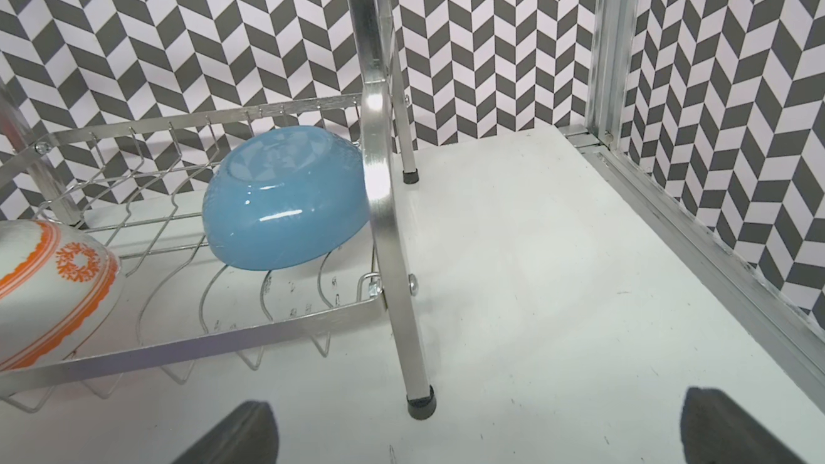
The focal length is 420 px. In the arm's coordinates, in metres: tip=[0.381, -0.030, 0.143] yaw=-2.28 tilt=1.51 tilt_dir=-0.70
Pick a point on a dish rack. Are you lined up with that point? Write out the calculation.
Dish rack: pixel (370, 144)
Going straight down, the gripper lands: below the picture
Offset right in the picture ~ -0.034 m
Offset up in the picture ~ 0.101 m
Picture right, in the arm's axes = (cos(yaw), sin(yaw)) = (cos(-2.28), sin(-2.28)) = (-0.651, -0.759)
Picture up, in the arm's axes = (-sin(yaw), cos(yaw)) = (0.759, -0.651)
Move = offset right * picture right + offset up * picture up = -0.034 * (-0.651, -0.759) + 0.101 * (0.759, -0.651) = (0.099, -0.040) m
New position = tip + move = (0.381, -0.030) + (0.099, -0.040) = (0.480, -0.070) m
Distance to move = sqrt(0.099**2 + (-0.040)**2) = 0.107 m
Lined up (within 0.02 m)? 0.107 >= 0.02, so no
